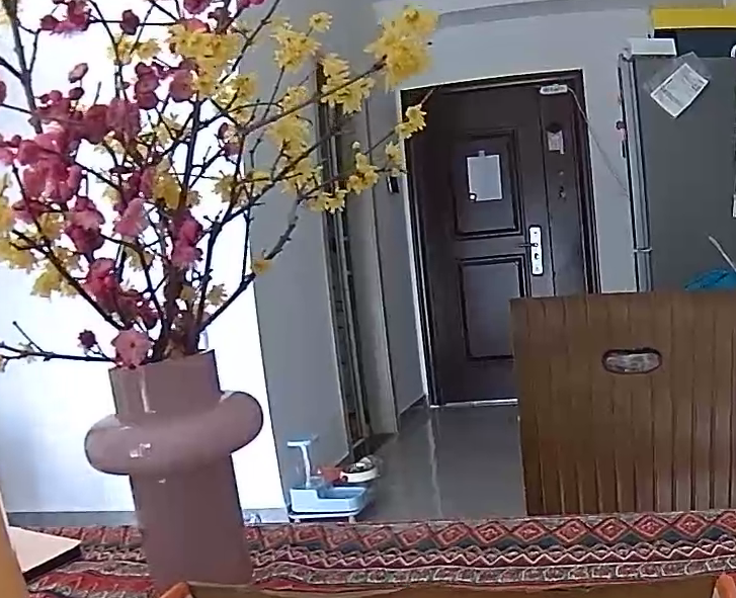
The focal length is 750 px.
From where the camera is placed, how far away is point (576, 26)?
4.361 meters

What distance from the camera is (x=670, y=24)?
115.57 inches

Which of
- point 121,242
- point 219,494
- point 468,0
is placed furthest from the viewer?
point 468,0

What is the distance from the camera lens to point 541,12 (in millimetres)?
4447

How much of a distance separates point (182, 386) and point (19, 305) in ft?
10.203

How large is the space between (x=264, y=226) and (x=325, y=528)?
97.18 inches

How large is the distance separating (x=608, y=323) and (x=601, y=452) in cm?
21.1

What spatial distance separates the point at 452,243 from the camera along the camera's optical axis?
15.973 ft

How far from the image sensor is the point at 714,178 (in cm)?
279.8

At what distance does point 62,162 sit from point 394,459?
340.5cm

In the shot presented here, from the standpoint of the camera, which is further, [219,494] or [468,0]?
[468,0]

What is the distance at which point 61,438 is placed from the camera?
127.30 inches

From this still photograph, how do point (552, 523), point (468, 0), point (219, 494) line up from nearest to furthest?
point (219, 494), point (552, 523), point (468, 0)

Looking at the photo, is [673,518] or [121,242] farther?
[673,518]

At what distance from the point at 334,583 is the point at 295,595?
0.570 feet

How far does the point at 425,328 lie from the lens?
4906mm

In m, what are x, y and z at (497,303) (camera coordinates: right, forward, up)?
(0.824, 4.791, -0.022)

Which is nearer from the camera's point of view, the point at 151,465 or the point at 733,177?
the point at 151,465

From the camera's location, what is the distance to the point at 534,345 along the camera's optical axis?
1.210 metres

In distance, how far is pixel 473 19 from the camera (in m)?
4.513

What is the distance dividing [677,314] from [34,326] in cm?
294.9

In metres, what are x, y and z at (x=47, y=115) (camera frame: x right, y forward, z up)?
(-0.216, 0.464, 0.130)

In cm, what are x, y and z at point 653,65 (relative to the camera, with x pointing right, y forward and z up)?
(110.7, 285.0, 100.8)
